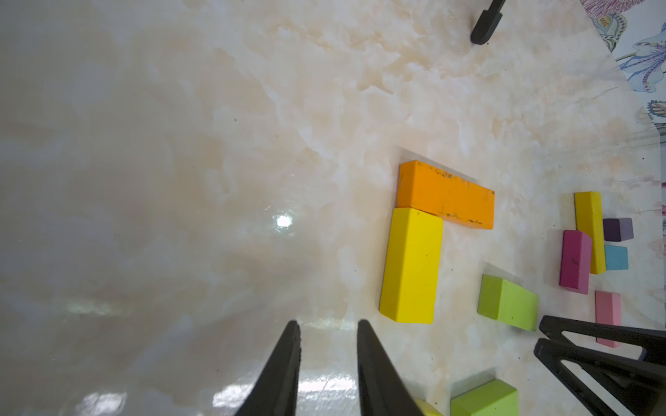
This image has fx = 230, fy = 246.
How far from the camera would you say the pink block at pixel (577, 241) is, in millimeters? Roughly 254 mm.
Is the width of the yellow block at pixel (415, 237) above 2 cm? yes
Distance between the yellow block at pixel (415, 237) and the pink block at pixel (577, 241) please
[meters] They're about 0.251 m apart.
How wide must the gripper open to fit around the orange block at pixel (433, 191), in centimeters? 2.9 cm wide.
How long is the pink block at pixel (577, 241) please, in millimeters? I make the pink block at pixel (577, 241) about 62 mm.
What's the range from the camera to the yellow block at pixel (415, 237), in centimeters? Maybe 13.6 cm.
